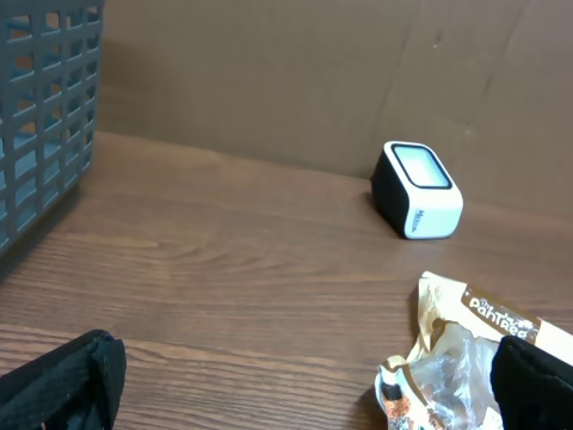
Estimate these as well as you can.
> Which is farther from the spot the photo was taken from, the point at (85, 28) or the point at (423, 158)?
the point at (423, 158)
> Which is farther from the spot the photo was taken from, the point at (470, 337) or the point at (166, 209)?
the point at (166, 209)
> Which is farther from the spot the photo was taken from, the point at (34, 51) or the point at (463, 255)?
the point at (463, 255)
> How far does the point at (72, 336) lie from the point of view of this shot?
0.282 meters
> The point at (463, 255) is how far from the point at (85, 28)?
0.475 meters
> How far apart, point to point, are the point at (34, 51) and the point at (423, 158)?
0.443 meters
